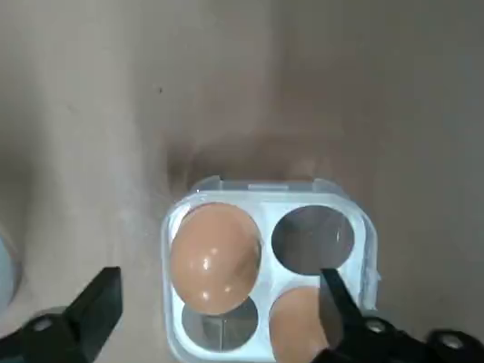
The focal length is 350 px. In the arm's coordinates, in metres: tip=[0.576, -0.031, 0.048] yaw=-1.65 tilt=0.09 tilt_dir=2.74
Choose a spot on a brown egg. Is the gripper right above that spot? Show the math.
Brown egg: at (216, 251)
Spot straight below the gripper: (222, 276)
Offset right in the picture ~ -0.001 m
Offset up in the picture ~ 0.015 m
Picture right, in the arm's axes = (cos(yaw), sin(yaw)) = (cos(-1.65), sin(-1.65)) = (-0.079, -0.997)
Picture up, in the arm's axes = (-sin(yaw), cos(yaw)) = (0.997, -0.079)
Move = offset right * picture right + offset up * picture up = -0.001 * (-0.079, -0.997) + 0.015 * (0.997, -0.079) = (0.015, 0.000) m
New position = tip + move = (0.576, -0.031) + (0.015, 0.000) = (0.591, -0.031) m
Length of the move = sqrt(0.015**2 + 0.000**2) = 0.015 m
Lined up (within 0.02 m)? 0.015 < 0.02, so yes
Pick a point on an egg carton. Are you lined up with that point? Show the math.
Egg carton: at (226, 343)
Spot straight below the gripper: (222, 276)
Offset right in the picture ~ -0.001 m
Offset up in the picture ~ -0.053 m
Picture right, in the arm's axes = (cos(yaw), sin(yaw)) = (cos(-1.65), sin(-1.65)) = (-0.079, -0.997)
Picture up, in the arm's axes = (-sin(yaw), cos(yaw)) = (0.997, -0.079)
Move = offset right * picture right + offset up * picture up = -0.001 * (-0.079, -0.997) + (-0.053) * (0.997, -0.079) = (-0.053, 0.005) m
New position = tip + move = (0.576, -0.031) + (-0.053, 0.005) = (0.523, -0.026) m
Length of the move = sqrt((-0.053)**2 + 0.005**2) = 0.053 m
Lined up (within 0.02 m)? 0.053 >= 0.02, so no
